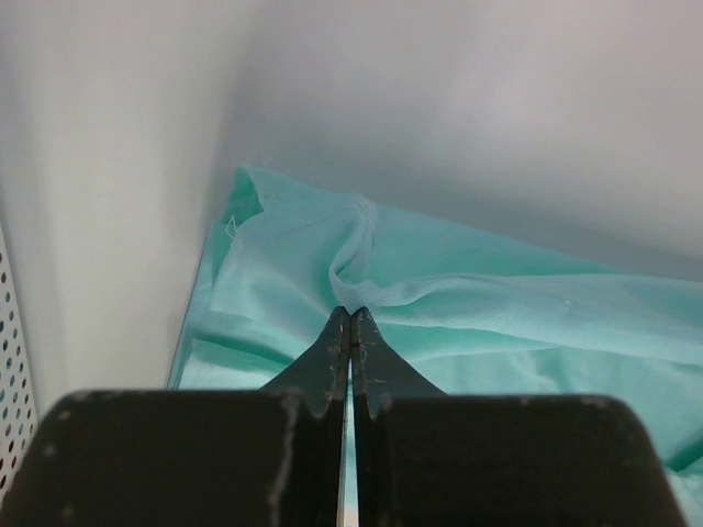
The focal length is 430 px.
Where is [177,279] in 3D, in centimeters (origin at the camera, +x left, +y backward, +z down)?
(10.1, -24.4, 0.7)

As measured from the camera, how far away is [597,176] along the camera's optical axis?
242mm

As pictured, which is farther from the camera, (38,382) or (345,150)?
(38,382)

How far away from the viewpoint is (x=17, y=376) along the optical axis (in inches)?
9.28

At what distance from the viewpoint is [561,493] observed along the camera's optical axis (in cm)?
3.0

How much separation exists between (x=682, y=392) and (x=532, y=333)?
15.3 centimetres

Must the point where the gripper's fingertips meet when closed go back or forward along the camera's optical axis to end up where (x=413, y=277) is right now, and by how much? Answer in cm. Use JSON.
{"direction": "forward", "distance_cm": 10.0}

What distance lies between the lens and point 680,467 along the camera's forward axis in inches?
12.86

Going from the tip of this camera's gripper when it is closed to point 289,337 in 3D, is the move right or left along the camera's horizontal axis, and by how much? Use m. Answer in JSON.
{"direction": "left", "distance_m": 0.037}

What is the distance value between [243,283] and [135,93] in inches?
4.13

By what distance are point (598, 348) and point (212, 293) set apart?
23.8 cm

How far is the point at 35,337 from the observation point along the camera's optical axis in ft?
0.82

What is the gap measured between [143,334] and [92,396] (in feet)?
0.81

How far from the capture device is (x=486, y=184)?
23.8 centimetres

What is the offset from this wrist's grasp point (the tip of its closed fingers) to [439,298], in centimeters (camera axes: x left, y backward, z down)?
(-4.6, -7.4, -0.2)

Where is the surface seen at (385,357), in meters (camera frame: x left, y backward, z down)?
(-0.007, -0.097, 0.021)

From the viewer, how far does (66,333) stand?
25.1 centimetres

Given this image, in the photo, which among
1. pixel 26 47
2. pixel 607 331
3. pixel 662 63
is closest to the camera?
pixel 26 47

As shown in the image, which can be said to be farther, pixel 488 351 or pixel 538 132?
pixel 488 351

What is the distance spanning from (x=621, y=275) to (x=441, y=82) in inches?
6.41

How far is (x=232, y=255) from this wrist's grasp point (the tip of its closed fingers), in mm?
95

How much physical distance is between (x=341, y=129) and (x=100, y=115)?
11.7 cm

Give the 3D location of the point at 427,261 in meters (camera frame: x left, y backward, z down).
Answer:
(-0.042, -0.249, -0.003)

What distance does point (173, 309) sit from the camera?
0.25 meters

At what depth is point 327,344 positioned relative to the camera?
0.11 m

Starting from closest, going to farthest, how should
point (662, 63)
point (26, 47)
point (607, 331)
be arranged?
point (26, 47) < point (662, 63) < point (607, 331)

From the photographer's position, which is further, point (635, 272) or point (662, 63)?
point (635, 272)
